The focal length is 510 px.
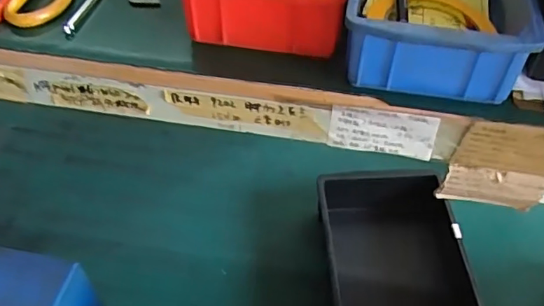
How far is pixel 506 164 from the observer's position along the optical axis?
0.406 metres

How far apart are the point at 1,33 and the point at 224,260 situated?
487mm

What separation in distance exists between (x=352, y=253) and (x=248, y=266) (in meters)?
0.168

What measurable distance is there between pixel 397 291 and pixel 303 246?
16.4 cm

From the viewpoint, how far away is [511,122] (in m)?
0.372

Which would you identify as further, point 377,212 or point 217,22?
point 377,212

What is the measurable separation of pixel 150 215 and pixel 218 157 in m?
0.167

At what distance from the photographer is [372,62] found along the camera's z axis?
373mm

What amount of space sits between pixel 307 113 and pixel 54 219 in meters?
0.626

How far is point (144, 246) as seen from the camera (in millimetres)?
845

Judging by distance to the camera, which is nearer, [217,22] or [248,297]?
[217,22]

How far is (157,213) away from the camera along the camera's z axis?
896 mm

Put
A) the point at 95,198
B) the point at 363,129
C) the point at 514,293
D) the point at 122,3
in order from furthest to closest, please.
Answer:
the point at 95,198, the point at 514,293, the point at 122,3, the point at 363,129

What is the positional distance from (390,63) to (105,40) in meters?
0.234

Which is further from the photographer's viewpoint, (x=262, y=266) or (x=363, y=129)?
(x=262, y=266)

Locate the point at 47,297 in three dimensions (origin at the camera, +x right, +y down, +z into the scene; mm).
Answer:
(-177, 114, 405)

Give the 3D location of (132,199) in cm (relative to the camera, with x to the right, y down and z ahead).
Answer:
(-24.5, 8.3, 91.3)

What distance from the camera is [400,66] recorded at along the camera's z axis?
373 mm

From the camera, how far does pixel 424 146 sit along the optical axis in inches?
16.20

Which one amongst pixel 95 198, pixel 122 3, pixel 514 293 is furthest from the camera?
pixel 95 198

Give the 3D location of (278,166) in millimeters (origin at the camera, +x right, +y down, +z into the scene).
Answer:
(12, 25, 939)

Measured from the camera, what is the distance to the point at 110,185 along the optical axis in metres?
0.926

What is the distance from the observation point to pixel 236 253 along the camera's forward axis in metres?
0.833
